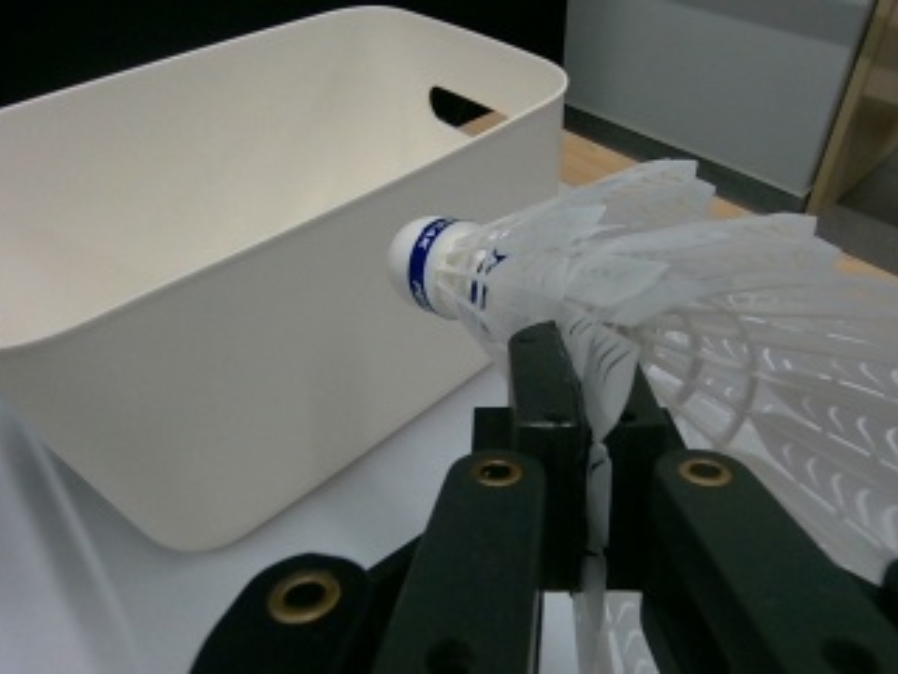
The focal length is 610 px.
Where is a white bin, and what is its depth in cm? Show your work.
Position in the image: (161, 214)
Endpoints: (196, 51), (324, 479)
Apparent size = sqrt((324 - 196)^2 + (479 - 51)^2) = 447 px
Actual size ≈ 22.9 cm
Distance = focal length * actual size / apparent size = 610 * 22.9 / 447 = 31.3 cm
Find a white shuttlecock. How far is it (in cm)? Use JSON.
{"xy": [815, 377], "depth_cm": 12.5}
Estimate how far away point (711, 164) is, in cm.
154.1
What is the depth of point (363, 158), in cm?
41.0
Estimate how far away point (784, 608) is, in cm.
5.1
